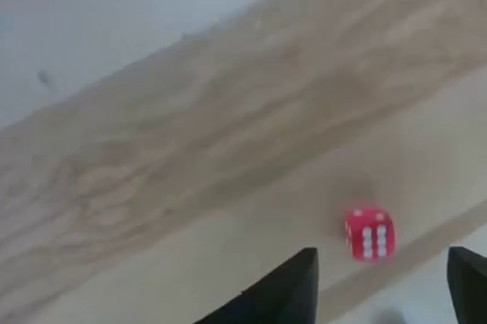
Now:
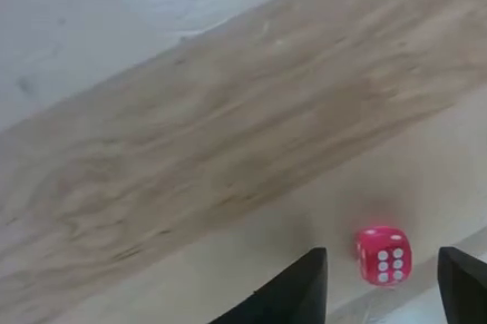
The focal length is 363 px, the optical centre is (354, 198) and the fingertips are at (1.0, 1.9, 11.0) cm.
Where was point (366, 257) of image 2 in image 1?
[352, 234]
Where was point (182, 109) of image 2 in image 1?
[182, 100]
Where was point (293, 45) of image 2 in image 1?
[284, 40]
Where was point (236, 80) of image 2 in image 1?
[232, 73]
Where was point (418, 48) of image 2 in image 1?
[400, 42]
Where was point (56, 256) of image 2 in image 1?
[73, 233]
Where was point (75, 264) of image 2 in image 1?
[90, 240]
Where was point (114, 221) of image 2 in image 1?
[123, 200]
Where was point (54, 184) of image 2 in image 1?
[69, 168]
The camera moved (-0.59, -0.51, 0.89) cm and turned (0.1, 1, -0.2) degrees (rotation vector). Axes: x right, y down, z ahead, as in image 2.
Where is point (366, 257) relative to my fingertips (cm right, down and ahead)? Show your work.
In image 1: (352, 234)
Lens distortion: small
Corrected for the turn = (352, 234) rotated by (-0.1, -1, 0.2) degrees = (346, 235)
Disparity in y = 235 - 257 = -22 px
Pixels from centre = 235 - 198 = 37 px
Depth = (focal length * move down - pixels from centre * move ahead) / disparity = (363 * (-0.51) - 37 * 0.89) / (-22) = (-185.13 - 32.93) / (-22) = -218.06 / (-22) = 9.9 cm
Right of the camera = (x - centre x) * depth / focal length = (366 - 354) * 9.9 / 363 = 0.3 cm
Down from the camera = (y - centre y) * depth / focal length = (257 - 198) * 9.9 / 363 = 1.6 cm
Offset = (right, down, depth) - fingertips = (0.3, 1.6, 9.9) - (1.0, 1.9, 11.0) = (-0.7, -0.3, -1.1) cm
Between the fingers? yes
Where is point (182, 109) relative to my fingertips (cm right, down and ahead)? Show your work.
In image 1: (182, 100)
Lens distortion: small
Corrected for the turn = (182, 100) rotated by (-0.1, -1, 0.2) degrees = (175, 99)
Disparity in y = 99 - 109 = -10 px
Pixels from centre = 99 - 198 = -99 px
Depth = (focal length * move down - pixels from centre * move ahead) / disparity = (363 * (-0.51) - (-99) * 0.89) / (-10) = (-185.13 - (-88.11)) / (-10) = -97.02 / (-10) = 9.7 cm
Right of the camera = (x - centre x) * depth / focal length = (182 - 354) * 9.7 / 363 = -4.6 cm
Down from the camera = (y - centre y) * depth / focal length = (109 - 198) * 9.7 / 363 = -2.4 cm
Offset = (right, down, depth) - fingertips = (-4.6, -2.4, 9.7) - (1.0, 1.9, 11.0) = (-5.6, -4.3, -1.3) cm
Between the fingers? no
